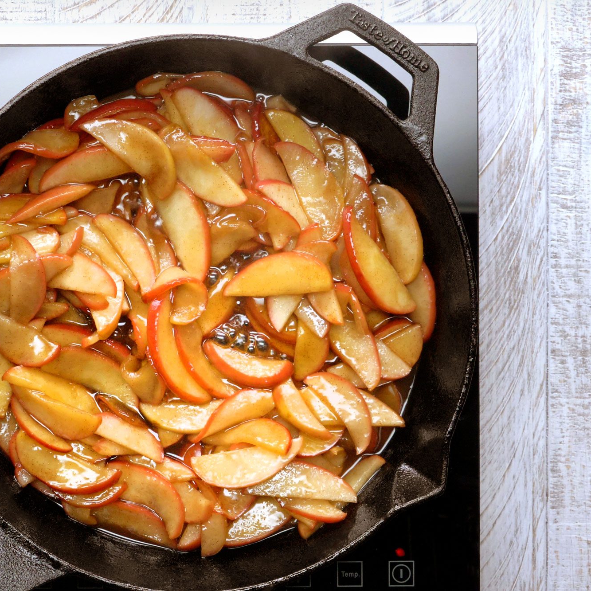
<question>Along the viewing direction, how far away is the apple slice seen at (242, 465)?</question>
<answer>469 millimetres</answer>
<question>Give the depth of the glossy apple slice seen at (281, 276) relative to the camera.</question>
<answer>471 millimetres</answer>
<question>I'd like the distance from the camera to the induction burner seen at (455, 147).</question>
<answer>491 millimetres</answer>
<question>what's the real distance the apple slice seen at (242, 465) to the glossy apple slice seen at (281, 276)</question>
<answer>108 millimetres</answer>
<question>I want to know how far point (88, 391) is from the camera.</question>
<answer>486 millimetres</answer>
